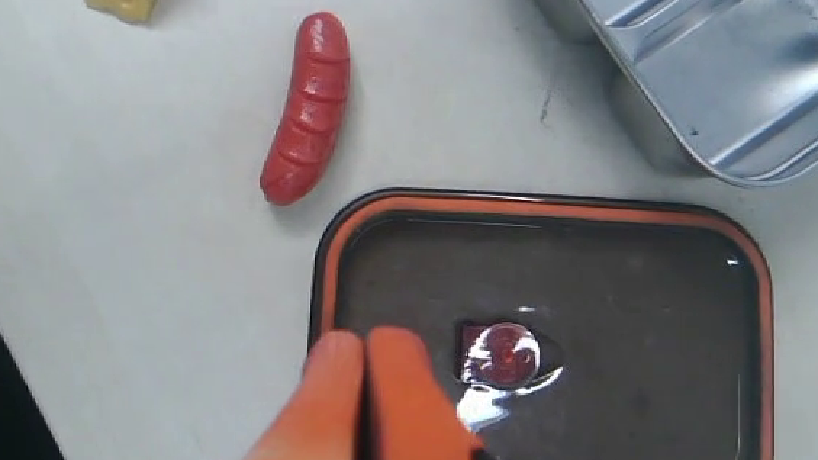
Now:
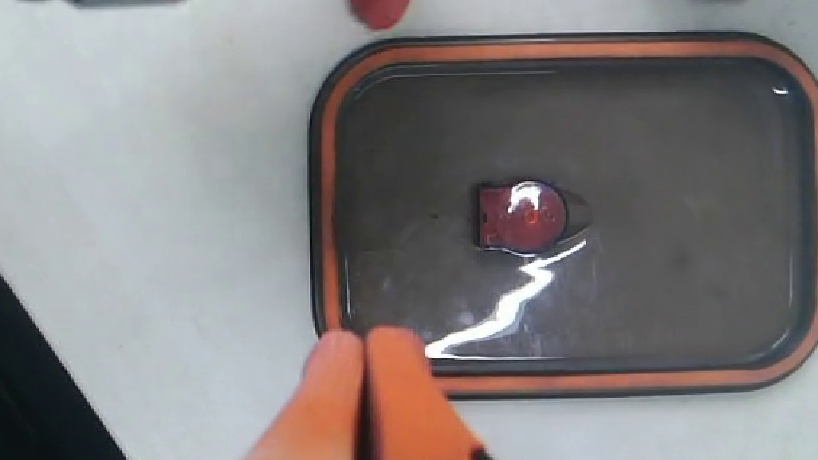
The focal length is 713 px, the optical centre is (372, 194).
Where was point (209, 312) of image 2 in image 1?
[208, 423]
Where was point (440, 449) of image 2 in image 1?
on the gripper
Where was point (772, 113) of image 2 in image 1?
[723, 280]
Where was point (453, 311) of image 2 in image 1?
hidden
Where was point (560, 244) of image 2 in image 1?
[533, 382]
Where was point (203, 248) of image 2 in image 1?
[209, 362]
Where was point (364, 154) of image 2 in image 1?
[362, 286]
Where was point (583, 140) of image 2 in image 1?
[557, 288]
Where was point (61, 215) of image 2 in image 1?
[84, 322]
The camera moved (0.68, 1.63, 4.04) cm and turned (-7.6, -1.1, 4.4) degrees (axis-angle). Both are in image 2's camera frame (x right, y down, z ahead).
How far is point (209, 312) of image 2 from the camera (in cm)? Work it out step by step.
Same point in image 1: (208, 423)
Lens distortion: small
Without the rotation = (208, 423) rotated by (7.6, 1.1, -4.4) degrees = (241, 333)
Disparity in x = 241 - 209 = 32 px
Pixels from centre = 241 - 372 = -131 px
Depth = (focal length * move right - pixels from centre * move ahead) / disparity = (713 * 0.68 - (-131) * 4.04) / 32 = (484.84 - (-529.24)) / 32 = 1014.08 / 32 = 31.7 cm
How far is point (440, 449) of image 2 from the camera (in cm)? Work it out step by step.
Same point in image 1: it moves with the camera, so can't triangulate
Depth ≈ 8.1 cm
